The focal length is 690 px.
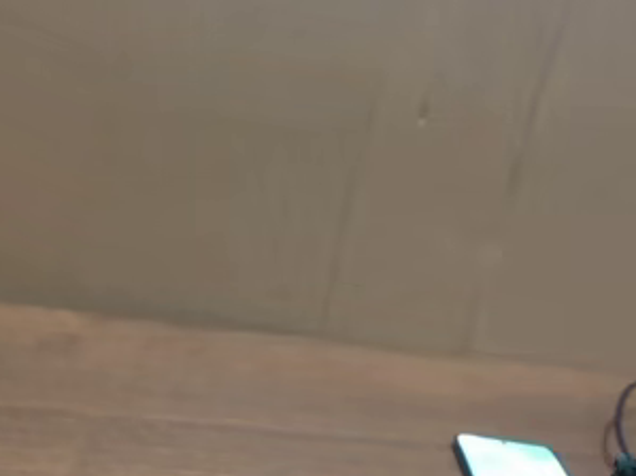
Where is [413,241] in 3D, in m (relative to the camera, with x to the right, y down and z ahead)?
(0.086, 0.003, 0.663)

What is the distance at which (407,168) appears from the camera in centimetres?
63.9

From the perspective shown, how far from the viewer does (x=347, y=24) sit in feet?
1.93

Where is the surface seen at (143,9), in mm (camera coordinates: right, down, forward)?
(-143, -186, 555)

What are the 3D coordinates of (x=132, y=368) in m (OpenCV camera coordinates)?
(-0.150, 0.106, 0.542)

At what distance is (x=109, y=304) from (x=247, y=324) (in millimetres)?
133

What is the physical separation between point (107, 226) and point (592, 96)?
0.45 m

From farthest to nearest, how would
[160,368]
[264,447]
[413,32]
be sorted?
1. [413,32]
2. [160,368]
3. [264,447]

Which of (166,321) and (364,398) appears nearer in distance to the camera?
(364,398)

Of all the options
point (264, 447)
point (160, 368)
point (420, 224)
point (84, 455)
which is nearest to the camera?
point (84, 455)

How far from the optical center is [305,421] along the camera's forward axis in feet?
1.71

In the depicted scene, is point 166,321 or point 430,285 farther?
point 430,285

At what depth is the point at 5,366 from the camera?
50.3cm

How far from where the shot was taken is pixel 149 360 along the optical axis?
55.8cm

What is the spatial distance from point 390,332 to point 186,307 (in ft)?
0.66

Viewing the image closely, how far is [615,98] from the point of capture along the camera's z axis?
654 millimetres

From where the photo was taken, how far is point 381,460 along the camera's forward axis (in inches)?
19.56

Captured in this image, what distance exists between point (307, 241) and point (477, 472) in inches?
9.94

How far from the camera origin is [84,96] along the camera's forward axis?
56.9 centimetres

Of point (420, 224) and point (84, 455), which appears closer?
point (84, 455)

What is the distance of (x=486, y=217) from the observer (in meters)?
0.67

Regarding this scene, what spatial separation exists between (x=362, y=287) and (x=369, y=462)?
0.21 metres

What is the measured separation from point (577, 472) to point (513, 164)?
0.27 m
